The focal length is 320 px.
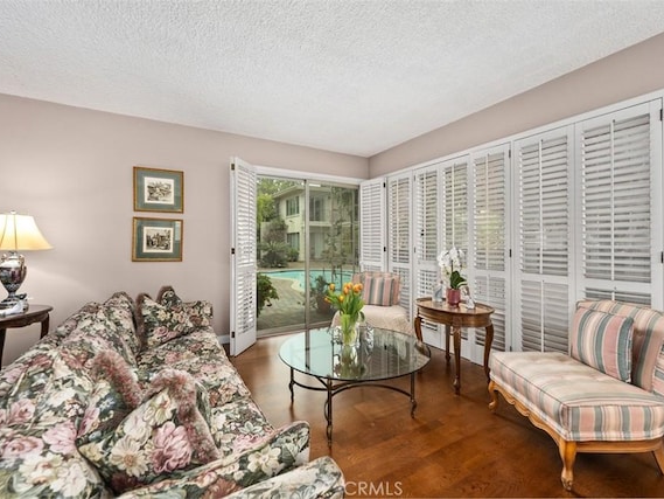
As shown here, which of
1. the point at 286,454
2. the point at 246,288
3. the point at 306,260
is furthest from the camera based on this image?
the point at 306,260

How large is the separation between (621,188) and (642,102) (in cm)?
58

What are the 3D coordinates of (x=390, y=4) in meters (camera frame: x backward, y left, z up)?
(-1.84, -0.34, 1.42)

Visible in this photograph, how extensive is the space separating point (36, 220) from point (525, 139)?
4.56 m

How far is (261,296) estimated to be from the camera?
4.37 m

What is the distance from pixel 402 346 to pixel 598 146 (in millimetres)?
2108

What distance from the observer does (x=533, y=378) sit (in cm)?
189

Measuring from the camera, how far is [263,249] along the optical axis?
4.35 m

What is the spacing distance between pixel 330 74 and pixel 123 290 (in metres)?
2.97

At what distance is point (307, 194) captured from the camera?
4549mm

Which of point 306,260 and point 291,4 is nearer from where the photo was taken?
point 291,4

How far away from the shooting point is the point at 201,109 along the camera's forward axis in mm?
3239

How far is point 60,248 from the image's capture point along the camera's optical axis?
3.14m

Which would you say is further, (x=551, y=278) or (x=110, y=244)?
(x=110, y=244)

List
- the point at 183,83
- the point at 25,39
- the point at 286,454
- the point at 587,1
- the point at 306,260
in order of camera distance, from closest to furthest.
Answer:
1. the point at 286,454
2. the point at 587,1
3. the point at 25,39
4. the point at 183,83
5. the point at 306,260

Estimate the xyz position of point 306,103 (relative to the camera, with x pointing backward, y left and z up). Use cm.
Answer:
(-310, 25, 142)

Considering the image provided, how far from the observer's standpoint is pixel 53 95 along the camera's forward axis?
2.95 meters

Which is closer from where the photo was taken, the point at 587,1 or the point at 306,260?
the point at 587,1

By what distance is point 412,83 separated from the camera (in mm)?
2718

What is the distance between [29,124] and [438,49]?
3653 mm

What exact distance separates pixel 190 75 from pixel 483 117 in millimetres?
2777

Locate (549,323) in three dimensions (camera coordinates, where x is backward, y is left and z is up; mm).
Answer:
(-2645, -1823, -615)

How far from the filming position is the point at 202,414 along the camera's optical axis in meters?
1.01
